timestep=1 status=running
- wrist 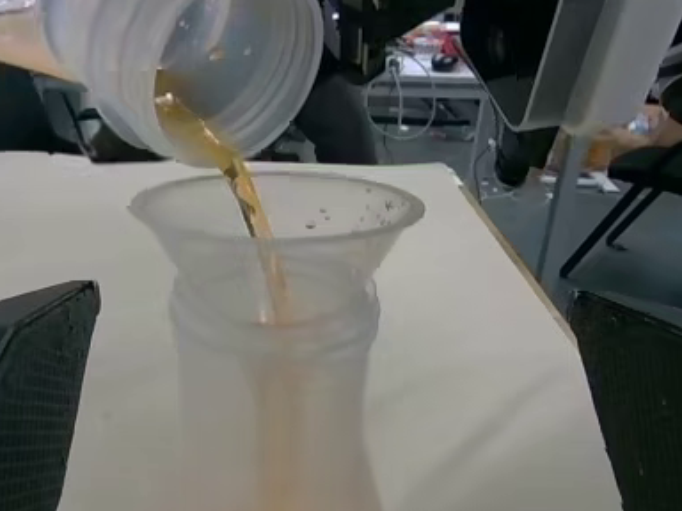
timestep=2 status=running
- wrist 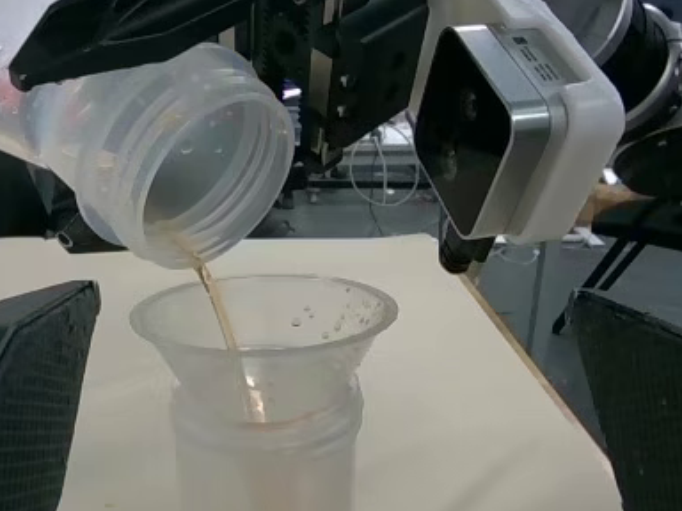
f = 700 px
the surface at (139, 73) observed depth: 5.8 inches.
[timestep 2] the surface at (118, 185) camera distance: 5.9 inches.
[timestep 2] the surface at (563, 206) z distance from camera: 6.2 inches.
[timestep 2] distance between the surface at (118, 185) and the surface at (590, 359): 4.0 inches.
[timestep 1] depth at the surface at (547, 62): 5.3 inches.
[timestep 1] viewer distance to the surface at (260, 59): 6.5 inches.
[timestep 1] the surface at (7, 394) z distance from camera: 2.6 inches.
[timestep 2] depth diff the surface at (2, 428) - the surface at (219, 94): -3.4 inches.
